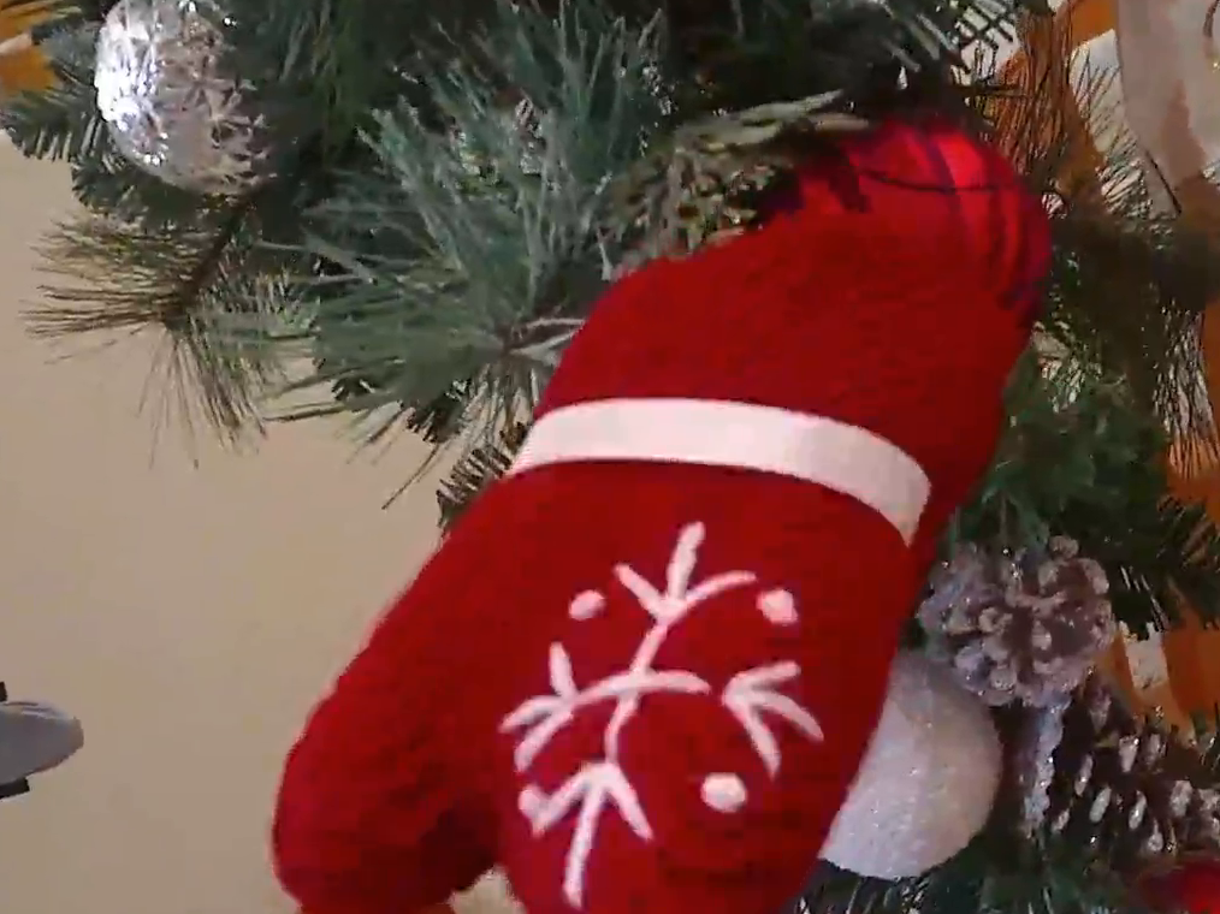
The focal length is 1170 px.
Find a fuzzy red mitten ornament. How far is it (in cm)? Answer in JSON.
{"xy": [620, 696], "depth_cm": 10.5}
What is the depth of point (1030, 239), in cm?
28.4
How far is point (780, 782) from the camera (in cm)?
10.1
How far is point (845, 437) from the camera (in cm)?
12.2
